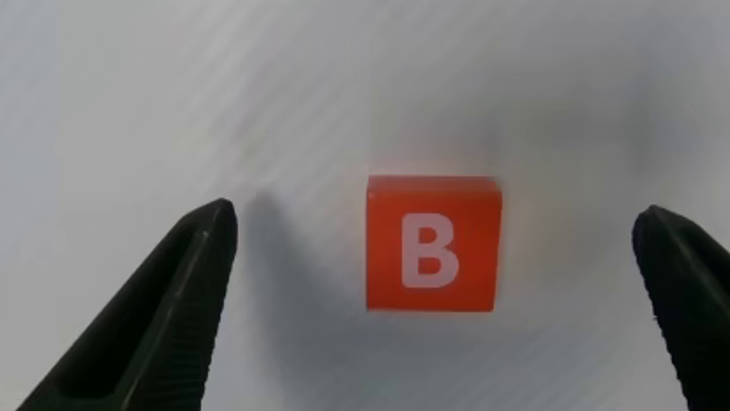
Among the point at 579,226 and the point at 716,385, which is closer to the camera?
the point at 716,385

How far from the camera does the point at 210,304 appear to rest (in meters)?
0.112

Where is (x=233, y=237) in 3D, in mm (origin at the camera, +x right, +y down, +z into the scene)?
(-30, 7, 132)

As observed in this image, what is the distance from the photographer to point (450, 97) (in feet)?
0.440

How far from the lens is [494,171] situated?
138mm

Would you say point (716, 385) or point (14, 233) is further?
point (14, 233)

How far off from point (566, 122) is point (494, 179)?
0.021 meters

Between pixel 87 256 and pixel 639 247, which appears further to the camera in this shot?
pixel 87 256

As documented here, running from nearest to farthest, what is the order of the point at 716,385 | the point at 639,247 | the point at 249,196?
the point at 716,385 < the point at 639,247 < the point at 249,196

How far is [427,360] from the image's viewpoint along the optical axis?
0.497ft

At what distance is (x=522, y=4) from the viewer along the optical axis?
12.8 cm

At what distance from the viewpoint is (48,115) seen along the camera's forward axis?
0.455ft

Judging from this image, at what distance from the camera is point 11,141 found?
0.141 metres

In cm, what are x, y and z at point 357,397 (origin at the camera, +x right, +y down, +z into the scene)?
(-0.2, 5.3, 15.5)

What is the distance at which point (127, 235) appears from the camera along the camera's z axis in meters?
0.146

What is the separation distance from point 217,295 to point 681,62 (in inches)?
4.56

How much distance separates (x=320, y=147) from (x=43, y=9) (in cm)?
6.9

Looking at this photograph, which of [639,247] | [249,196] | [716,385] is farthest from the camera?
[249,196]

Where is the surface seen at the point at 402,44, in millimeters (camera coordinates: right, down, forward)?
(9, -36, 132)

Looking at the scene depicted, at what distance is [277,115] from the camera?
13.7cm

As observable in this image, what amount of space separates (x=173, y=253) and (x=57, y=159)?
0.055 m

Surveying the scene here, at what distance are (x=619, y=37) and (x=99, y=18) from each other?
118 millimetres
